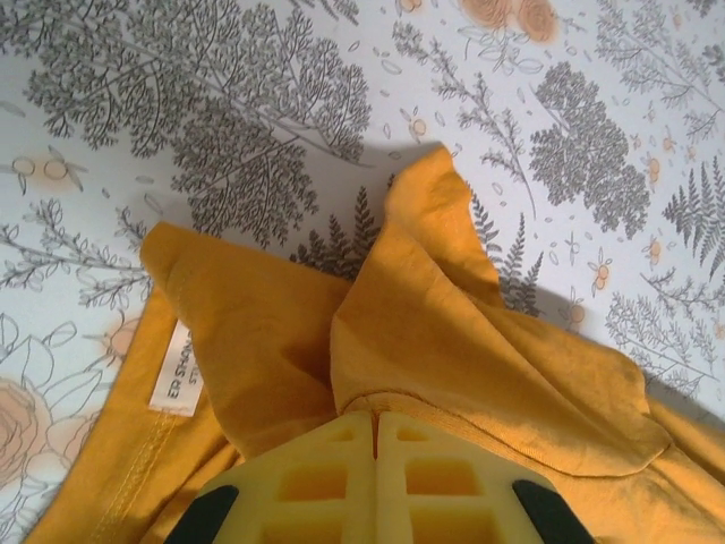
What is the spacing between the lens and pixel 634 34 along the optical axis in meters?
0.307

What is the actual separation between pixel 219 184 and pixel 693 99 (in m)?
0.368

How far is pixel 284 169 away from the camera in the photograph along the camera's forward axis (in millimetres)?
193

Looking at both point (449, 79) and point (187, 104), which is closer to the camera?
point (187, 104)

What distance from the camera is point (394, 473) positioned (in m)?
0.067

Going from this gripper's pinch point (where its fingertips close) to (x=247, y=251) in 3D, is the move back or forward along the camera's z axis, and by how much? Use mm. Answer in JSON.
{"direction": "forward", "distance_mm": 76}

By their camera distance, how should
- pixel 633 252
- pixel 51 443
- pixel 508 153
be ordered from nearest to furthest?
pixel 51 443, pixel 508 153, pixel 633 252

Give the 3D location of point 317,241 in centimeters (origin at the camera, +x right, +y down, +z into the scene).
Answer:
(-2.2, -1.4, 20.0)

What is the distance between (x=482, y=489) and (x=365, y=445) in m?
0.021

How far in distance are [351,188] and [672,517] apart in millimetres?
257

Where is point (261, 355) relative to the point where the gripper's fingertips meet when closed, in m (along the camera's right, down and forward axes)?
(-0.038, -0.006, 0.057)

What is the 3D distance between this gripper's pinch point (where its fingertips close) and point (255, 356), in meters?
0.069

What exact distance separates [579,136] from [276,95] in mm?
197

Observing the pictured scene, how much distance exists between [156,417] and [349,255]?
0.104 metres

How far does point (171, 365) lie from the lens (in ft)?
0.562

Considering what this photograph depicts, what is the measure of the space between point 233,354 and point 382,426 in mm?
83

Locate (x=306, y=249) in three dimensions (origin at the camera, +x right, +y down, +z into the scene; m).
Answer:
(-0.027, -0.010, 0.198)

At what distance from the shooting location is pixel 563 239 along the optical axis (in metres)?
0.274

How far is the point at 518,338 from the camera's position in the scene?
0.746 ft

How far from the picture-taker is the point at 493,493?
6.1 cm

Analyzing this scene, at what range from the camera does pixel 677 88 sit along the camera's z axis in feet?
1.088

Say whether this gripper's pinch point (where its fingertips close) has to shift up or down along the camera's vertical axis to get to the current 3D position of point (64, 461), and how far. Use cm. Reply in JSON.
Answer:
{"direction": "down", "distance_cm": 3.3}

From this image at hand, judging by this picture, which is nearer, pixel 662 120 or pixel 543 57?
pixel 543 57

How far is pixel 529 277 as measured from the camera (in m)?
0.260

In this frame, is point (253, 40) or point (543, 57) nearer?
point (253, 40)

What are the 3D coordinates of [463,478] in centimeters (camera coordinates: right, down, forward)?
(1.6, 3.3, 7.1)

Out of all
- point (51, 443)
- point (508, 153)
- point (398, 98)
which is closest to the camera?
point (51, 443)
